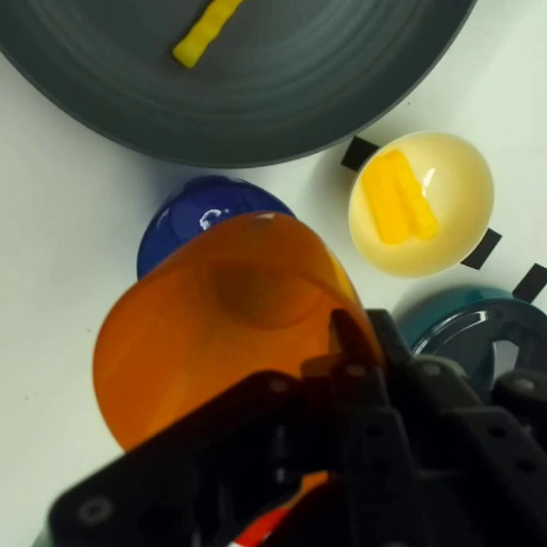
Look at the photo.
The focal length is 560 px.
- Which of the two gets the larger horizontal pixel coordinate, the dark lid at (468,333) or the blue cup at (192,216)?
- the dark lid
- If a tracker's offset is estimated x minus true x (rightward positive), and it put the estimate on the dark lid at (468,333) when the truth was the blue cup at (192,216), is the offset negative or positive?
- positive
- A person stands in front of the camera, facing it. Which of their hands, left or right, is farther from the pale bowl at (461,193)?
- right
